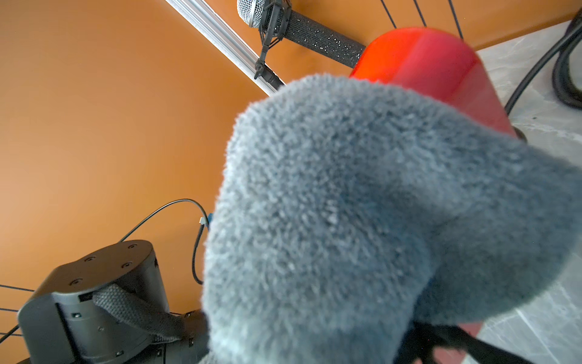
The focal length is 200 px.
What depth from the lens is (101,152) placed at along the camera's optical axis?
42.4cm

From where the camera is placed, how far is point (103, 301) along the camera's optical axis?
13.3 centimetres

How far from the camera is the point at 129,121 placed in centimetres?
44.6

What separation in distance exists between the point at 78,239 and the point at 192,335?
0.416 m

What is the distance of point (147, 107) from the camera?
1.517 feet

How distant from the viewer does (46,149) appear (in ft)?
1.259

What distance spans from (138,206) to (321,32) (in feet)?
1.651

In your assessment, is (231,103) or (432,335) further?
(231,103)

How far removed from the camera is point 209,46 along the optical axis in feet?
1.717

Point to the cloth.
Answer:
(346, 220)

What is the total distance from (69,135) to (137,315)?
0.440 meters

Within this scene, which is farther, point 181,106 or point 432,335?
point 181,106

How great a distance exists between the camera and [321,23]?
38.8 centimetres

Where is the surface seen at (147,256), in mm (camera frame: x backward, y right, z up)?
(-159, -107, -57)

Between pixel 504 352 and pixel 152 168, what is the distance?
0.557 metres

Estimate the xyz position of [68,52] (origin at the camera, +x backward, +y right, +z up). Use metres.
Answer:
(-0.391, -0.416, 0.225)

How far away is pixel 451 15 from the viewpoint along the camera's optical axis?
0.294m

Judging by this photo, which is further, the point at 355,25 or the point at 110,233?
the point at 110,233
